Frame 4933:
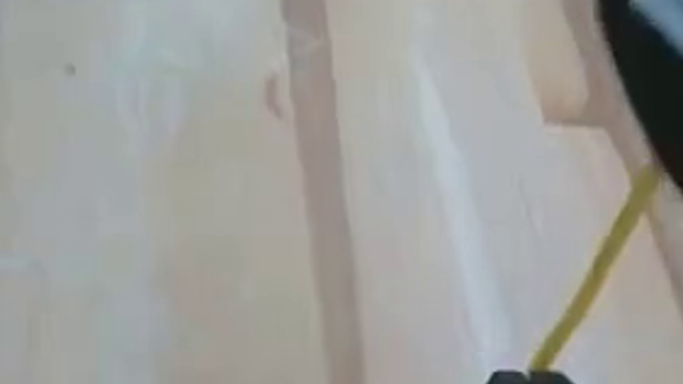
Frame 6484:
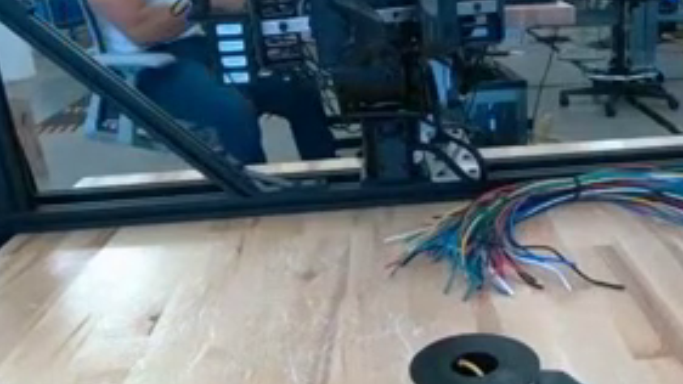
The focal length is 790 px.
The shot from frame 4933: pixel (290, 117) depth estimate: 26 cm
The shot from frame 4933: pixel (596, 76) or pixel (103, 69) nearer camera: Pixel (103, 69)
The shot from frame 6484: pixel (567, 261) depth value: 59 cm
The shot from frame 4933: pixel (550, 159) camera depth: 27 cm
